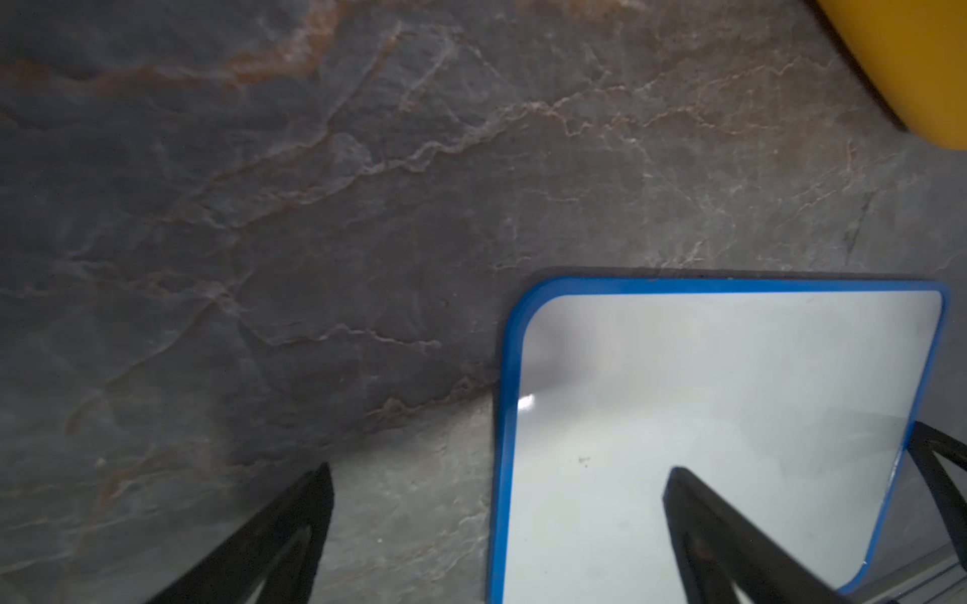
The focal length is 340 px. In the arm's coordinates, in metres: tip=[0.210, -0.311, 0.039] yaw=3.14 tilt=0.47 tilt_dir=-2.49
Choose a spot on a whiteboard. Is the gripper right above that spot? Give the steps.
Whiteboard: at (753, 382)
Where the gripper would land: (463, 442)
Error right in the image ≈ 0.143 m
Error up in the image ≈ -0.001 m
Image right, in the arm's axes = (cos(yaw), sin(yaw)) = (cos(3.14), sin(3.14)) = (-1.000, 0.002)
Image up, in the arm's axes = (-sin(yaw), cos(yaw)) = (-0.002, -1.000)
Move = error right × image right + error up × image up = 0.143 × (-1.000, 0.002) + (-0.001) × (-0.002, -1.000) = (-0.143, 0.001) m
Target = tip + move = (0.210, -0.311) + (-0.143, 0.001) = (0.067, -0.310) m
Distance to move = √((-0.143)² + 0.001²) = 0.143 m
Lined up (within 0.02 m)? 0.143 ≥ 0.02, so no
